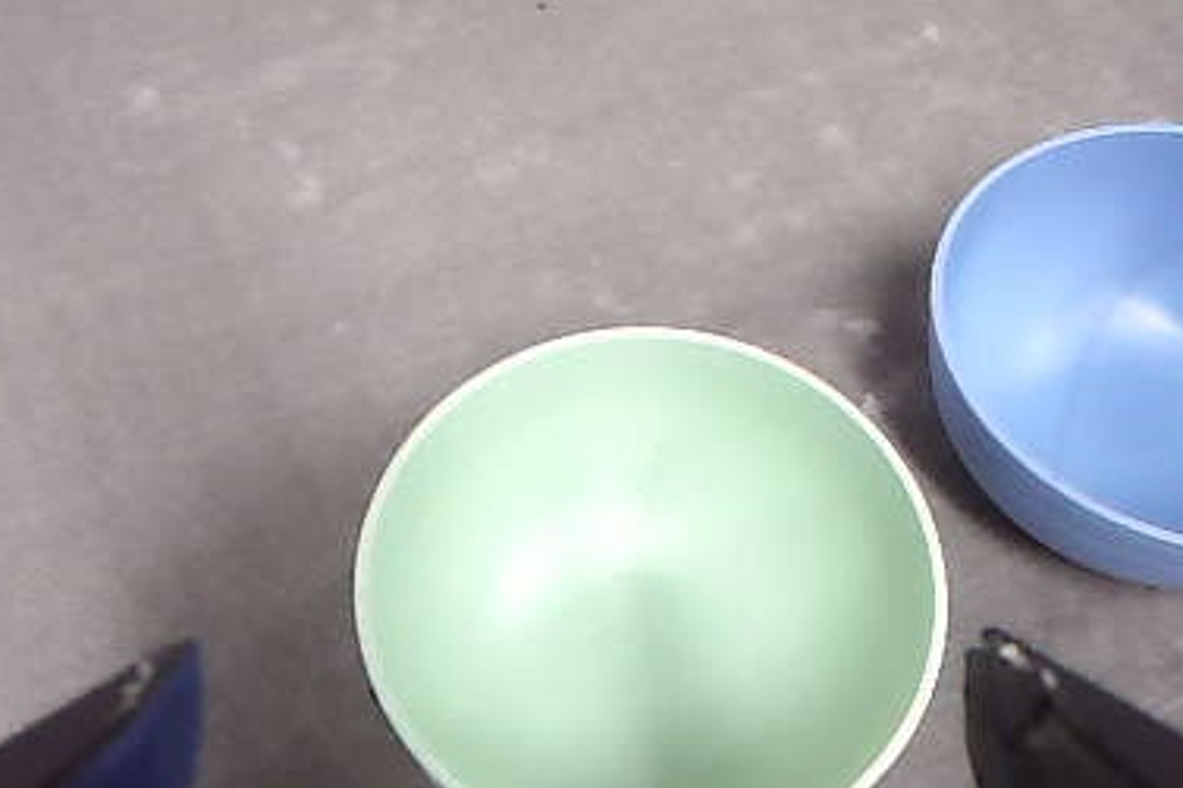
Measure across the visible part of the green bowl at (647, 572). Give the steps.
True size ~ 14.8 cm
Opposite edges: (356, 599), (946, 599)
Size in pixels = 946 - 356 = 590 px
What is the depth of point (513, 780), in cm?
37.9
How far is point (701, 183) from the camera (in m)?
0.532
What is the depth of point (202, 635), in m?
0.434
